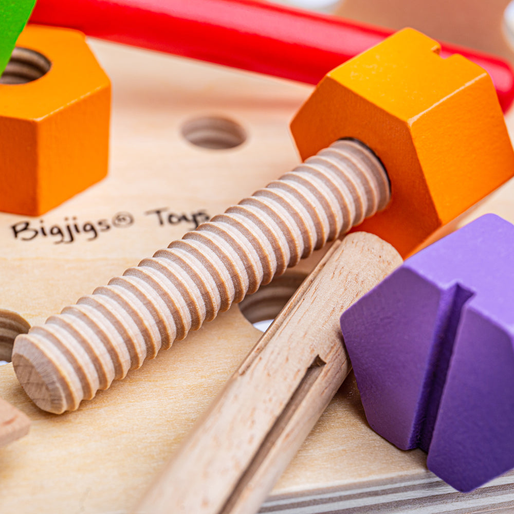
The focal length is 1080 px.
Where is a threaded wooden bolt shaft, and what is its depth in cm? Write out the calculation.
Pixel: (197, 276)
Endpoints: (25, 386), (380, 163)
Size in the image = sqrt((380 - 25)^2 + (386 - 163)^2) = 419 px
Physical size ≈ 7.2 cm
Distance from the camera = focal length * physical size / size in the image = 1080 * 7.2 / 419 = 18.6 cm
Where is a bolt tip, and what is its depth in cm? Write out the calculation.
Pixel: (36, 380)
Endpoints: (15, 342), (59, 413)
Size in the image = sqrt((59 - 15)^2 + (413 - 342)^2) = 84 px
Physical size ≈ 1.3 cm
Distance from the camera = focal length * physical size / size in the image = 1080 * 1.3 / 84 = 16.7 cm
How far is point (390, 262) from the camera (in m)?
0.192
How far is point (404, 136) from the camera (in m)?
0.195
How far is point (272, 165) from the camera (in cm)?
23.7
